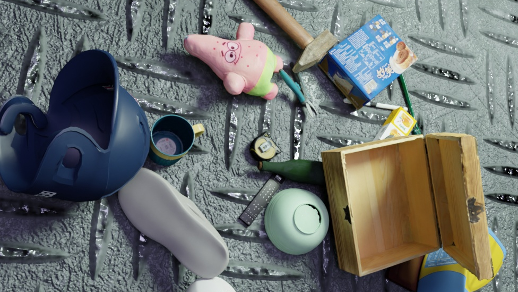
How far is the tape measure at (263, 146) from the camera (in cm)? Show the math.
Opposite edges: (252, 156), (273, 140)
Physical size across the view ≈ 5.9 cm
Size in the image = √((273 - 252)² + (156 - 140)²) = 26 px
Focal length ≈ 490 px
Distance from the camera = focal length · physical size / size in the image = 490 · 5.9 / 26 = 111.2 cm
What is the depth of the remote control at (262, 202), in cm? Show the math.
Opposite edges: (280, 175), (242, 223)
Physical size across the view ≈ 13.6 cm
Size in the image = √((280 - 242)² + (223 - 175)²) = 61 px
Distance from the camera = focal length · physical size / size in the image = 490 · 13.6 / 61 = 109.2 cm
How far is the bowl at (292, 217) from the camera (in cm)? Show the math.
Opposite edges: (296, 188), (296, 255)
Physical size across the view ≈ 14.6 cm
Size in the image = 255 - 188 = 67 px
Distance from the camera = focal length · physical size / size in the image = 490 · 14.6 / 67 = 106.8 cm
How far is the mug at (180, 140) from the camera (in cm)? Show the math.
Opposite edges: (150, 131), (204, 131)
Physical size across the view ≈ 10.9 cm
Size in the image = 204 - 150 = 54 px
Distance from the camera = focal length · physical size / size in the image = 490 · 10.9 / 54 = 98.9 cm
